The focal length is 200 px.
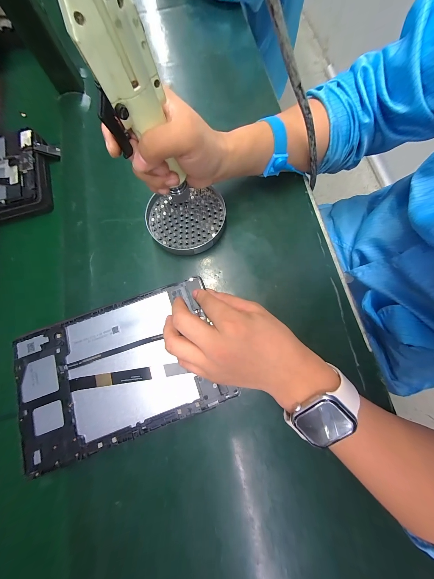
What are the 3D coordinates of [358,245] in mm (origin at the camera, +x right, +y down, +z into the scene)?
(238, -73, 328)

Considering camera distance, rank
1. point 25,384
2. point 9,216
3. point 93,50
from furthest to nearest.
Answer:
point 9,216
point 25,384
point 93,50

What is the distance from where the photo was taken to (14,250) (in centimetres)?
30.6

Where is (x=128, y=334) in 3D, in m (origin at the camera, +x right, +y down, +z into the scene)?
(-0.108, 0.055, 0.238)

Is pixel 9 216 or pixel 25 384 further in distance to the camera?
pixel 9 216

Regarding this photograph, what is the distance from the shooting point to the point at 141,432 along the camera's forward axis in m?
0.209

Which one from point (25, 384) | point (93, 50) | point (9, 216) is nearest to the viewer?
point (93, 50)

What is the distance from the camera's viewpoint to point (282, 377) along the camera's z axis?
0.182 meters

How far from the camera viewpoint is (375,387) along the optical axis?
23.0 centimetres

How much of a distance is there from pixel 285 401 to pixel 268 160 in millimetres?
284

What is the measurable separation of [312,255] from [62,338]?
34.5 cm

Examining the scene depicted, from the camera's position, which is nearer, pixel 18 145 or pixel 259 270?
pixel 259 270

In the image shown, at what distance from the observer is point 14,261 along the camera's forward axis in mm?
302

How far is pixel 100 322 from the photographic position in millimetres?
244

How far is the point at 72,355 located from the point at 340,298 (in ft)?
1.127

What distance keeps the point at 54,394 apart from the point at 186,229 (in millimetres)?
259

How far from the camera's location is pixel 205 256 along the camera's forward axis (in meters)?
0.285

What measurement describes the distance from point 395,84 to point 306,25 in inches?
80.62

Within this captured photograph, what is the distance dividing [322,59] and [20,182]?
219.0 centimetres

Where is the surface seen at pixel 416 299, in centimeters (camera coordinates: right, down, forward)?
(27.5, 1.4, 26.8)

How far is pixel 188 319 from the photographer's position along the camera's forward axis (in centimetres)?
18.7

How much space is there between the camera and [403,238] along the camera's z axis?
0.281 m

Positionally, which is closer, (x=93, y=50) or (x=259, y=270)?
(x=93, y=50)
